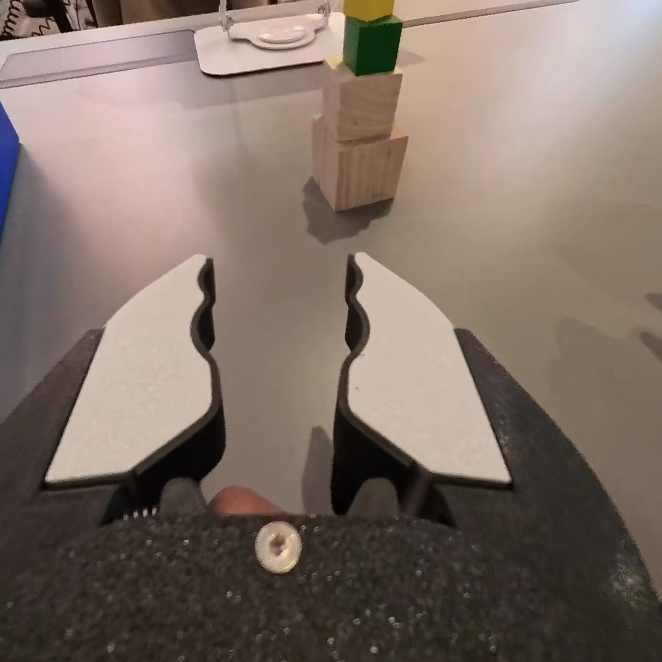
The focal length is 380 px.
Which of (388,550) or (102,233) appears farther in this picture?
(102,233)

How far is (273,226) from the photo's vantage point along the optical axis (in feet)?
0.86

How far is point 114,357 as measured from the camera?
0.258 feet

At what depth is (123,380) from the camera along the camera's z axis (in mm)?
74

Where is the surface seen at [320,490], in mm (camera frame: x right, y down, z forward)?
(-7, 68, 176)

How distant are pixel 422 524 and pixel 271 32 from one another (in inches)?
22.50

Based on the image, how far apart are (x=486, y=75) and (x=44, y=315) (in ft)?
1.57

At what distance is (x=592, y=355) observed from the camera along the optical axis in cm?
22.2

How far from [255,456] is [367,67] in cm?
22.0

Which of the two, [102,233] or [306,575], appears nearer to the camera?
[306,575]

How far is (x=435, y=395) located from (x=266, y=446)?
122 mm

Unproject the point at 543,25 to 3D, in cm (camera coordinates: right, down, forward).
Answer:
(27.7, -40.9, 49.4)

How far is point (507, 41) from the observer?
0.46m

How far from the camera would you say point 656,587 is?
0.17 metres

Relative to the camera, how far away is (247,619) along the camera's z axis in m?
0.05

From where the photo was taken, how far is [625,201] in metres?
0.29

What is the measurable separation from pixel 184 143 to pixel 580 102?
0.39 meters

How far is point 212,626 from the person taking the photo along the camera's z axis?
45 millimetres

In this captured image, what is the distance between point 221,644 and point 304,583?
0.035 feet

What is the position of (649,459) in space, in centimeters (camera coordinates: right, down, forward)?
(13.6, 5.4, 19.4)
